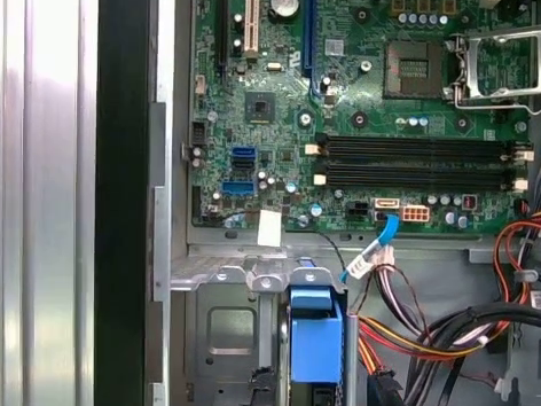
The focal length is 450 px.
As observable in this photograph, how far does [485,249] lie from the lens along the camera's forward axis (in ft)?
1.094

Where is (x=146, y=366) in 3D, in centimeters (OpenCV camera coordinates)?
(-4.8, 6.3, 17.4)

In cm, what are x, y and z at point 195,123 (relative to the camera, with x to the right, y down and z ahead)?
(-5.3, -5.6, 32.7)

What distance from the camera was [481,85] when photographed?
330 millimetres

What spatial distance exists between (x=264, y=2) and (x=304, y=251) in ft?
0.602

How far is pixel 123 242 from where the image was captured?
17.4 centimetres

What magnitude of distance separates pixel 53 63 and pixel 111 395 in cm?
27.7

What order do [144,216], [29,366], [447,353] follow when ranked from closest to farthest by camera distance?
1. [144,216]
2. [447,353]
3. [29,366]

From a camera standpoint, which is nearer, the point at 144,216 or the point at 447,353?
the point at 144,216

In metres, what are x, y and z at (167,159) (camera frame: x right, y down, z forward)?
(-0.040, -0.017, 0.181)

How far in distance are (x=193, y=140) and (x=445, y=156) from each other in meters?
0.182

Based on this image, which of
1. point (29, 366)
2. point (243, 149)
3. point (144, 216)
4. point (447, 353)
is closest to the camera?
point (144, 216)

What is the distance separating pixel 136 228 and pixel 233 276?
0.043 meters

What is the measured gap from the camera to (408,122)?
0.327 m

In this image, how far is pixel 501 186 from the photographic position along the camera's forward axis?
1.065 feet

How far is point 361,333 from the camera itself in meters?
0.291

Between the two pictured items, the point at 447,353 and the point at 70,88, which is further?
the point at 70,88

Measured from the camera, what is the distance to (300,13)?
336 mm

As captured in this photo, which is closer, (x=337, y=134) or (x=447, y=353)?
(x=447, y=353)

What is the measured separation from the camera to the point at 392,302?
1.017 ft

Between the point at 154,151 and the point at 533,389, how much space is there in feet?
0.918

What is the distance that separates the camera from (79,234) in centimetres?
35.3

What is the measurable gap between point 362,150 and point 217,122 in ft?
0.352
